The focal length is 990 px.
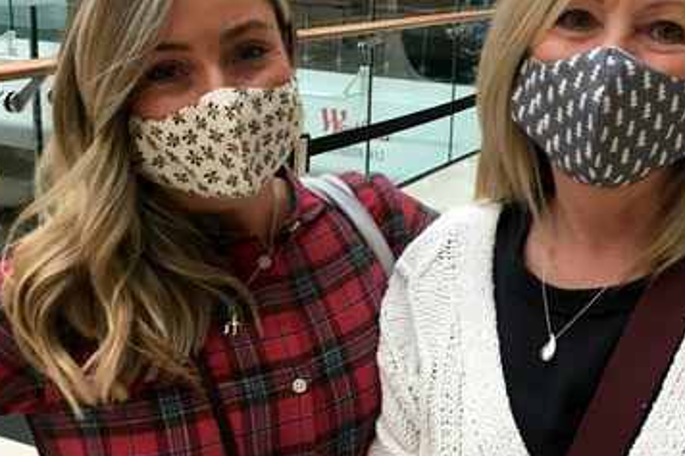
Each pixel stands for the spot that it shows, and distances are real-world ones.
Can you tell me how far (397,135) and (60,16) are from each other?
8.75 feet

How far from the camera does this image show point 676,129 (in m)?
1.10

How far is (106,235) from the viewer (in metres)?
1.22

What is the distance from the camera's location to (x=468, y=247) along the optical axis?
1262 mm

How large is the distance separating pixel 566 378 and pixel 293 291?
41cm

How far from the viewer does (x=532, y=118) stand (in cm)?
117

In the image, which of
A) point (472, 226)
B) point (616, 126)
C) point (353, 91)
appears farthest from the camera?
point (353, 91)

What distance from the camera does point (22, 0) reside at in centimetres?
1370

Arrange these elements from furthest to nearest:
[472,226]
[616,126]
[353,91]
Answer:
[353,91], [472,226], [616,126]

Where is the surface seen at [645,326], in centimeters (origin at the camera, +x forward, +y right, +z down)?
(108, 34, 11)

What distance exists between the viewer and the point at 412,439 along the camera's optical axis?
4.08ft

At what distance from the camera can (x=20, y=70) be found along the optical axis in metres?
3.46

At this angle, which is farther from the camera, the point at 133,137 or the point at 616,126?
the point at 133,137

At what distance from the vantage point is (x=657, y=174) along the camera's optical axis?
46.2 inches

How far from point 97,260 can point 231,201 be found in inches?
8.8

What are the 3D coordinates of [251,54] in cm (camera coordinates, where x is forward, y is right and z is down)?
(133, -12, -23)

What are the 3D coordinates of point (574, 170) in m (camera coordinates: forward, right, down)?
(1.14, 0.27, -0.07)

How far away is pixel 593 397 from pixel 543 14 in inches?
17.3

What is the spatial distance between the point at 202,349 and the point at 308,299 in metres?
0.17

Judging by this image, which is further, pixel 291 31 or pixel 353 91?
pixel 353 91

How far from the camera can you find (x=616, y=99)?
1.08 m

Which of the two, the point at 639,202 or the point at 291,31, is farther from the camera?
the point at 291,31

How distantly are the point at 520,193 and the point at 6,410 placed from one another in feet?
2.28
